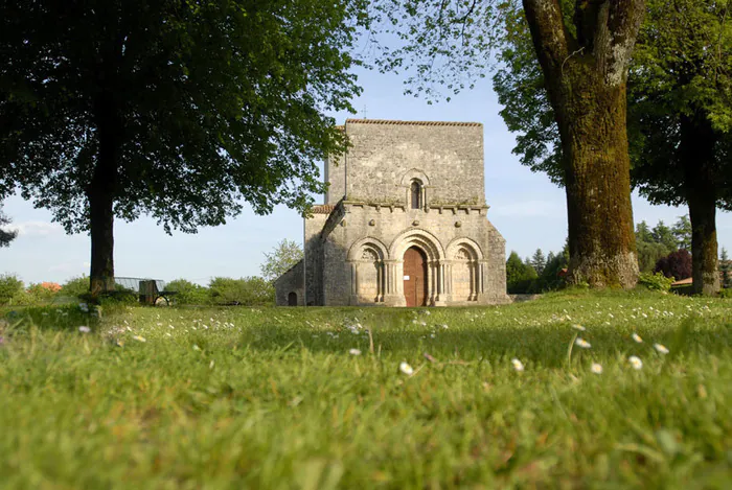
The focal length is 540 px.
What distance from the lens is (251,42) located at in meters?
13.6

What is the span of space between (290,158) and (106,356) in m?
16.3

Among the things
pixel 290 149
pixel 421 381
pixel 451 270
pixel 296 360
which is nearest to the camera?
pixel 421 381

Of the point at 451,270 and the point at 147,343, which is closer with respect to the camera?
the point at 147,343

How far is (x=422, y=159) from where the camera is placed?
32.0m

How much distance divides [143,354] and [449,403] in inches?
74.4

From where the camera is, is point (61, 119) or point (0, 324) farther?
point (61, 119)

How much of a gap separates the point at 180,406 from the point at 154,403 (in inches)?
4.0

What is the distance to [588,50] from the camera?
1055 cm

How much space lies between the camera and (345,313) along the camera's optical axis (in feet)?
31.3

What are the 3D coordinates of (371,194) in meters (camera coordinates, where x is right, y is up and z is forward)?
(0.33, 2.88, 30.72)

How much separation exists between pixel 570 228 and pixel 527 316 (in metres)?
4.09

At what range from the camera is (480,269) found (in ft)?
100

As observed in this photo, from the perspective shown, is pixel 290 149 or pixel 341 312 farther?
pixel 290 149

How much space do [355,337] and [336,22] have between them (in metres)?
14.5

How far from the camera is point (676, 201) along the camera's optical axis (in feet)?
79.9

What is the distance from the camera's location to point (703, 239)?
2002 centimetres

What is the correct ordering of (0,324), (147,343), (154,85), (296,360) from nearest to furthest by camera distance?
(296,360), (147,343), (0,324), (154,85)

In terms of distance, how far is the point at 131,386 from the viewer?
93.1 inches

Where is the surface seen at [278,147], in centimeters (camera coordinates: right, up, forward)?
(-299, 333, 1838)

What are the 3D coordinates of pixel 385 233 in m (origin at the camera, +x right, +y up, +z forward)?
(1.09, 0.65, 30.08)

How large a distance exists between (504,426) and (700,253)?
2163 centimetres

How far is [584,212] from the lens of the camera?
10.2 meters
